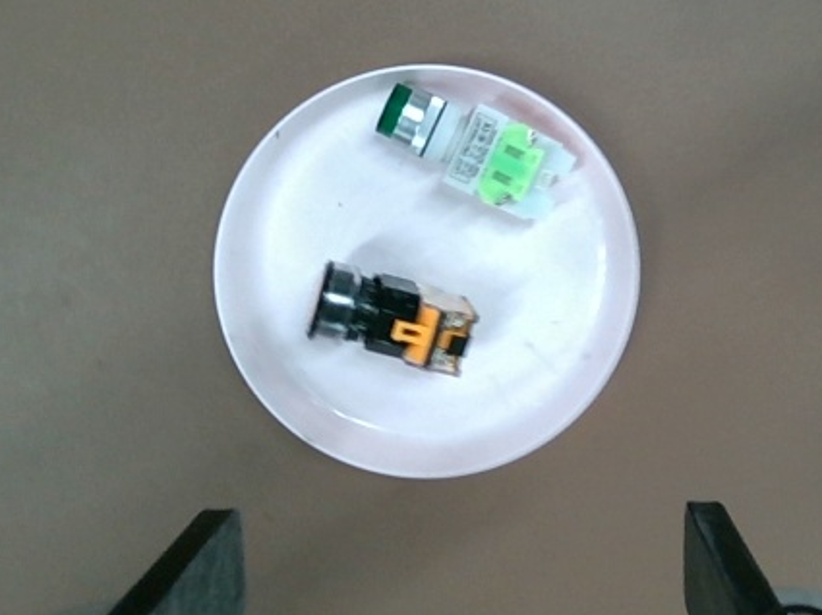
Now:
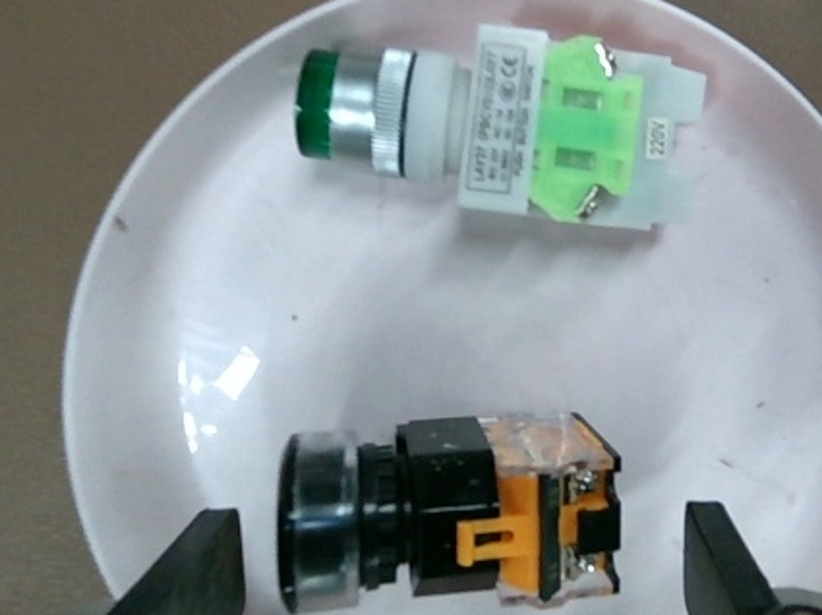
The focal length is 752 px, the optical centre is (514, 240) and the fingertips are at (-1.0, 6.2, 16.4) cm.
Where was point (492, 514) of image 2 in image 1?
[413, 322]
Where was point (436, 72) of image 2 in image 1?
[453, 115]
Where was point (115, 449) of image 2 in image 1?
[236, 239]
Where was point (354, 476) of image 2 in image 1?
[357, 287]
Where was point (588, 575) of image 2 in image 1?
[445, 365]
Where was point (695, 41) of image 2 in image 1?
[576, 140]
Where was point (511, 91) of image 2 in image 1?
[483, 138]
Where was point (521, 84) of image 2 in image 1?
[489, 136]
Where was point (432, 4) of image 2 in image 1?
[460, 81]
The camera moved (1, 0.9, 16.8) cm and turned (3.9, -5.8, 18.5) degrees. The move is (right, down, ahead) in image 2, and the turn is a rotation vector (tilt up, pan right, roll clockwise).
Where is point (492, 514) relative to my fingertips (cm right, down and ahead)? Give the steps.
In image 1: (413, 322)
Lens distortion: small
With the camera's turn undone = (413, 322) rotated by (-3.9, 5.8, -18.5) degrees = (527, 389)
Shift in y = 389 - 514 = -125 px
Pixels from centre = 389 - 240 = 149 px
Depth = (focal length * move down - pixels from centre * move ahead) / shift = (752 * 0.9 - 149 * 16.8) / (-125) = (676.8 - 2503.2) / (-125) = -1826.4 / (-125) = 14.6 cm
Right of the camera = (x - centre x) * depth / focal length = (492 - 514) * 14.6 / 752 = -0.4 cm
Down from the camera = (y - centre y) * depth / focal length = (514 - 240) * 14.6 / 752 = 5.3 cm
Offset = (right, down, depth) - fingertips = (-0.4, 5.3, 14.6) - (-1.0, 6.2, 16.4) = (0.6, -0.9, -1.8) cm
Between the fingers? maybe
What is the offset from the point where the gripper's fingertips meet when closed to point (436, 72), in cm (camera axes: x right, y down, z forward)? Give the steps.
In image 1: (453, 115)
Lens distortion: small
With the camera's turn undone = (453, 115) rotated by (-3.9, 5.8, -18.5) degrees = (500, 180)
Shift in y = 180 - 72 = 108 px
Pixels from centre = 180 - 240 = -60 px
Depth = (focal length * move down - pixels from centre * move ahead) / shift = (752 * 0.9 - (-60) * 16.8) / 108 = (676.8 - (-1008)) / 108 = 1684.8 / 108 = 15.6 cm
Right of the camera = (x - centre x) * depth / focal length = (436 - 514) * 15.6 / 752 = -1.6 cm
Down from the camera = (y - centre y) * depth / focal length = (72 - 240) * 15.6 / 752 = -3.5 cm
Offset = (right, down, depth) - fingertips = (-1.6, -3.5, 15.6) - (-1.0, 6.2, 16.4) = (-0.6, -9.7, -0.8) cm
Between the fingers? no
